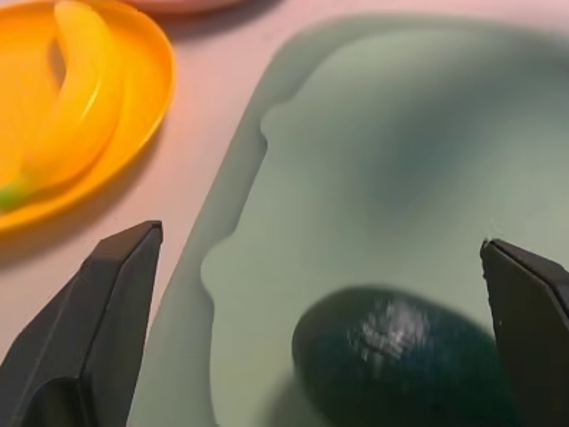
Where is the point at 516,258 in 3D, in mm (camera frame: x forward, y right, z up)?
(111, 45, -9)

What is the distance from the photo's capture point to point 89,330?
0.09m

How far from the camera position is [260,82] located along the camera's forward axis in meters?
0.35

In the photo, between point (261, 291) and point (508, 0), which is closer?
point (261, 291)

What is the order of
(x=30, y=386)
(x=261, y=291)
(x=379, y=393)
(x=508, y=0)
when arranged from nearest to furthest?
(x=30, y=386) → (x=379, y=393) → (x=261, y=291) → (x=508, y=0)

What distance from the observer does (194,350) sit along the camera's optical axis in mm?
249

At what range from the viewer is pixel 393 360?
0.592 feet

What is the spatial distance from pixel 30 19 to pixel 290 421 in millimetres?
331

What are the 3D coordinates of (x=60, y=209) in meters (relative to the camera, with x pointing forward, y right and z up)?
(0.287, -0.115, 0.002)

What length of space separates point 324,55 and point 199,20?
10.0cm

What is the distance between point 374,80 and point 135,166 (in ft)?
0.49

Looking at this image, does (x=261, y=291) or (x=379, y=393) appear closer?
(x=379, y=393)

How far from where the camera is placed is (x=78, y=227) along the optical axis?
299 millimetres

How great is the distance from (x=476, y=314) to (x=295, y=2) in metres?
0.26

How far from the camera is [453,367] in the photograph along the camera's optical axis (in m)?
0.18

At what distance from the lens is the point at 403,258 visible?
0.26 m

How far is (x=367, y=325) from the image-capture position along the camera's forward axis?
7.32 inches

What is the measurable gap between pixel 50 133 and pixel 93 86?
0.04 m

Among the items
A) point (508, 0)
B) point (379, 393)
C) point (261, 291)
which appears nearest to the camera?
point (379, 393)

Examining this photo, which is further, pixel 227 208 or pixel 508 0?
pixel 508 0

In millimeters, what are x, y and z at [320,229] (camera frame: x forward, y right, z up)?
(279, 17, -8)

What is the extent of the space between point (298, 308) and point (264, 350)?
2.5 cm

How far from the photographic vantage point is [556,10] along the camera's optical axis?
0.36 meters
